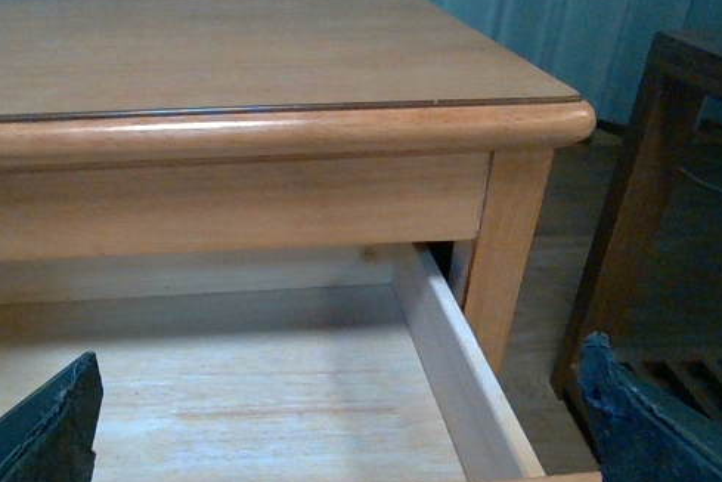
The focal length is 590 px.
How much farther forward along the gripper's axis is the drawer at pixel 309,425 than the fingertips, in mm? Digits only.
193

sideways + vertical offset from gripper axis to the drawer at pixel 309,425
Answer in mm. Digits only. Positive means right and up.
8, -227

